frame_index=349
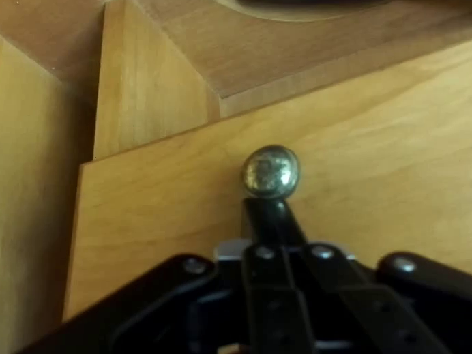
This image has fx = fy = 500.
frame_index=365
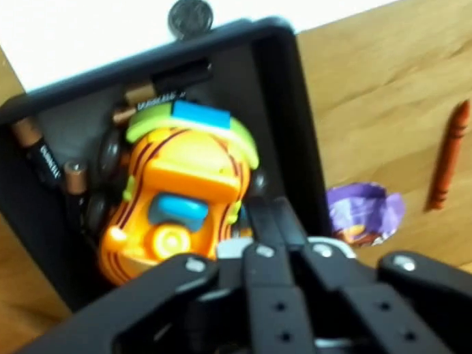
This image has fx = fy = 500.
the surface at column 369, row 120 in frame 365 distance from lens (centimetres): 32.6
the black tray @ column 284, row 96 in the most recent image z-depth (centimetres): 26.3
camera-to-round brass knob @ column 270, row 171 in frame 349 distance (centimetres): 18.3
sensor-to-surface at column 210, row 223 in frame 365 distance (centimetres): 26.7
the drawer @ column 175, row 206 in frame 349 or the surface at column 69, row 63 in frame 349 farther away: surface at column 69, row 63 in frame 349
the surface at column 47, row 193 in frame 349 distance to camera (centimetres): 35.2
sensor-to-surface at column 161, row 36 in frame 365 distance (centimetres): 26.8
